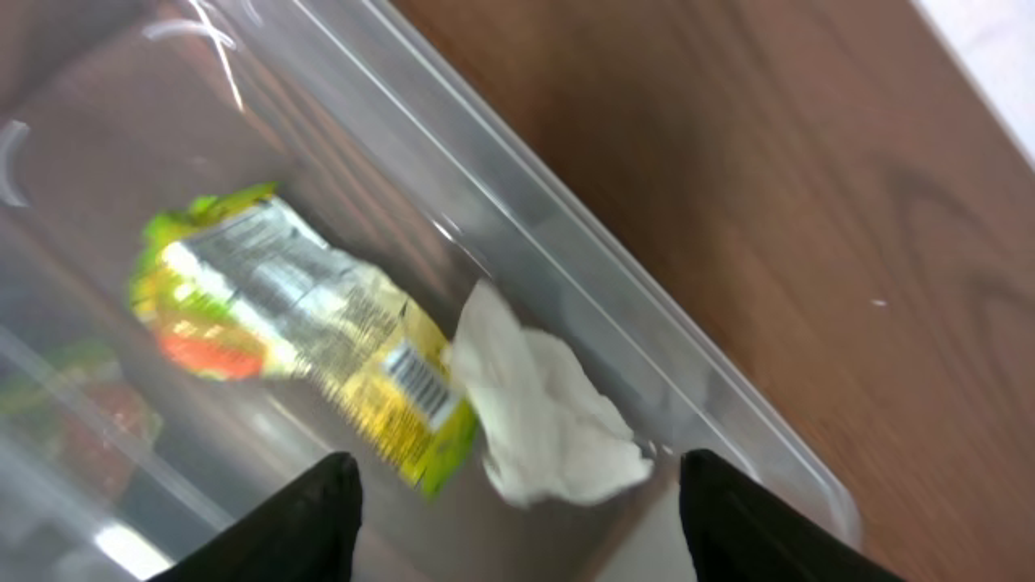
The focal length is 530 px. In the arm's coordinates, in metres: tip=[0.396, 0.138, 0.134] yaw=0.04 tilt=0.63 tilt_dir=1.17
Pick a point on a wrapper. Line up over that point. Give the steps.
Wrapper: at (291, 330)
Spot straight below the gripper: (433, 411)
Offset right in the image ≈ -0.049 m
Offset up in the image ≈ 0.029 m
Image right, in the arm's axes = (cos(yaw), sin(yaw)) = (cos(0.04), sin(0.04)) = (0.999, 0.040)
Image up, in the arm's axes = (-sin(yaw), cos(yaw)) = (-0.040, 0.999)
Move = offset right × image right + offset up × image up = -0.049 × (0.999, 0.040) + 0.029 × (-0.040, 0.999) = (-0.050, 0.027) m
Goal = tip + move = (0.396, 0.138) + (-0.050, 0.027) = (0.346, 0.165) m
Distance to move = √((-0.050)² + 0.027²) = 0.057 m
Lined up already (within 0.02 m)? 0.057 ≥ 0.02, so no
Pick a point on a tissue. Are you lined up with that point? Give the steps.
Tissue: at (542, 422)
Spot straight below the gripper: (433, 411)
Offset right in the image ≈ 0.045 m
Offset up in the image ≈ -0.006 m
Image right, in the arm's axes = (cos(yaw), sin(yaw)) = (cos(0.04), sin(0.04)) = (0.999, 0.040)
Image up, in the arm's axes = (-sin(yaw), cos(yaw)) = (-0.040, 0.999)
Move = offset right × image right + offset up × image up = 0.045 × (0.999, 0.040) + (-0.006) × (-0.040, 0.999) = (0.045, -0.004) m
Goal = tip + move = (0.396, 0.138) + (0.045, -0.004) = (0.441, 0.134) m
Distance to move = √(0.045² + (-0.004)²) = 0.045 m
Lined up (within 0.02 m)? 0.045 ≥ 0.02, so no
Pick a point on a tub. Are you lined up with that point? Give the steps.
Tub: at (615, 307)
Spot straight below the gripper: (433, 411)
Offset right in the image ≈ 0.054 m
Offset up in the image ≈ 0.038 m
Image right, in the arm's axes = (cos(yaw), sin(yaw)) = (cos(0.04), sin(0.04)) = (0.999, 0.040)
Image up, in the arm's axes = (-sin(yaw), cos(yaw)) = (-0.040, 0.999)
Move = offset right × image right + offset up × image up = 0.054 × (0.999, 0.040) + 0.038 × (-0.040, 0.999) = (0.052, 0.040) m
Goal = tip + move = (0.396, 0.138) + (0.052, 0.040) = (0.448, 0.178) m
Distance to move = √(0.052² + 0.040²) = 0.066 m
Lined up (within 0.02 m)? 0.066 ≥ 0.02, so no
